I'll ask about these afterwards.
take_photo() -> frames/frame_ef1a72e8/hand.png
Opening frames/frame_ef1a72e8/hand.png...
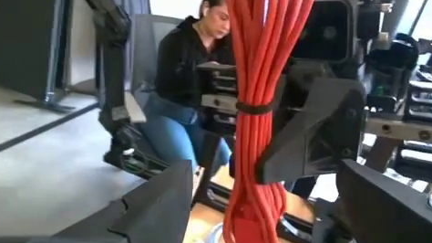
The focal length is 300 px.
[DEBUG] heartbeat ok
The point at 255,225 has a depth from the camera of 0.5 ft.
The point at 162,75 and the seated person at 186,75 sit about 0.4 ft from each other.
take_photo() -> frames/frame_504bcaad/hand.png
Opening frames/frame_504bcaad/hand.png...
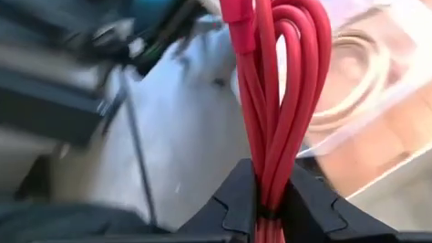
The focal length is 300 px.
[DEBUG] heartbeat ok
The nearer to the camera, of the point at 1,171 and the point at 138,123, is the point at 138,123.
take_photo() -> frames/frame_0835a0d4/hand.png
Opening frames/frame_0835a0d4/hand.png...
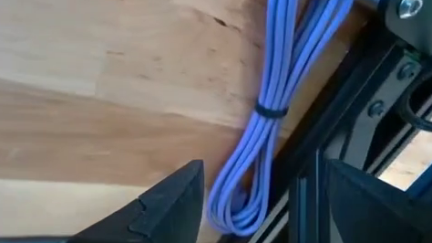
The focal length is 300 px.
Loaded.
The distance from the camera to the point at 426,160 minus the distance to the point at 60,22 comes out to 0.5 ft.
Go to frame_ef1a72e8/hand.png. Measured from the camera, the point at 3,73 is 8.6 ft away.
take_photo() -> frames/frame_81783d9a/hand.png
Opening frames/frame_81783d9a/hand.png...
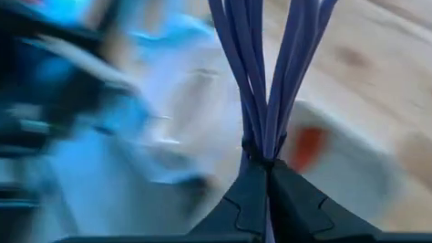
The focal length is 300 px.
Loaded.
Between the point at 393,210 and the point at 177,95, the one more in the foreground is the point at 393,210.
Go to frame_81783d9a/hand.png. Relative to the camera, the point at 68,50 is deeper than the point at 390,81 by 0.9 ft.
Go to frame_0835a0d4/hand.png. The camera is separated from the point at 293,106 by 0.5 ft.
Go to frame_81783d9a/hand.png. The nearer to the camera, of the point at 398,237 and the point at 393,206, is the point at 398,237.
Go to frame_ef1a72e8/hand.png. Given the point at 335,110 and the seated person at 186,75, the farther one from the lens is the seated person at 186,75.
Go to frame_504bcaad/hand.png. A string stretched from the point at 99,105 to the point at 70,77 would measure 1.2 ft.
